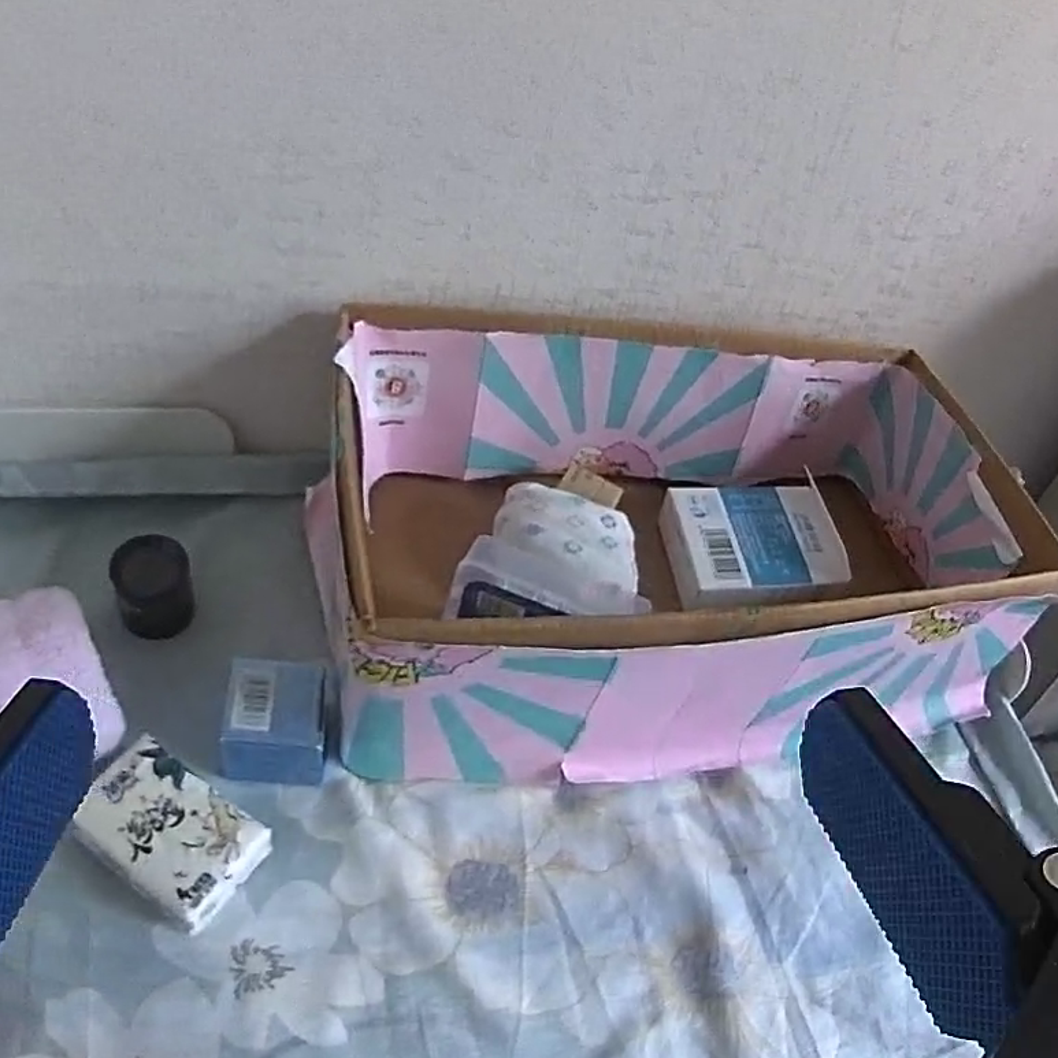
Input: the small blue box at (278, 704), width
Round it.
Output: 4 centimetres.
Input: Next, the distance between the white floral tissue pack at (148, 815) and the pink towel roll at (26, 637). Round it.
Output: 8 centimetres.
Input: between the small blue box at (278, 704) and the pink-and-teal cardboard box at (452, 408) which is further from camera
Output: The pink-and-teal cardboard box.
